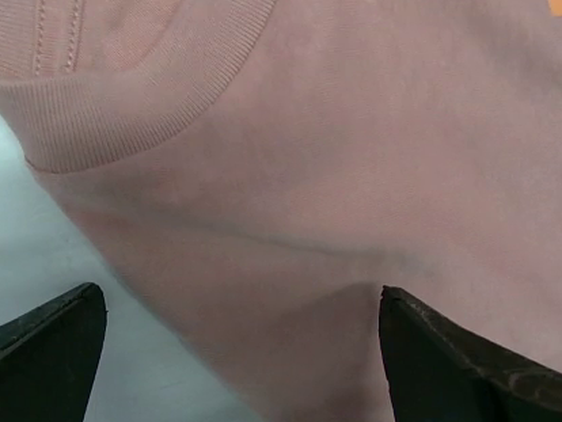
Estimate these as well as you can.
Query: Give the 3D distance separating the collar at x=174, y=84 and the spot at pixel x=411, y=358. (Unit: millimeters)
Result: 89 mm
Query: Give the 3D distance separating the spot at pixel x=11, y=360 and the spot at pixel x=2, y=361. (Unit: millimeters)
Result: 3 mm
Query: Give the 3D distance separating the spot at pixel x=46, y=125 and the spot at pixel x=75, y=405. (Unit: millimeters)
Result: 67 mm
